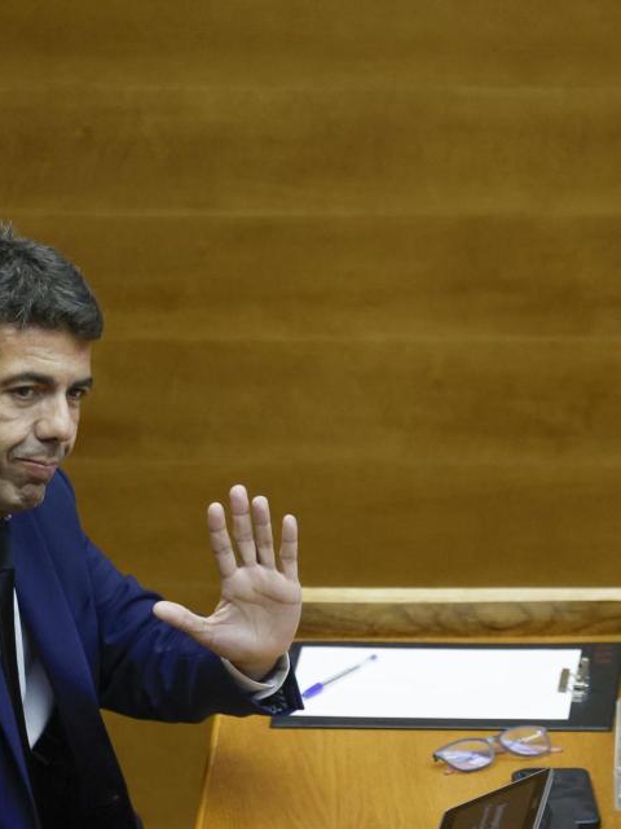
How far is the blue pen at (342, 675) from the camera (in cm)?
807.6
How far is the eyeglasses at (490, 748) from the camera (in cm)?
791.9
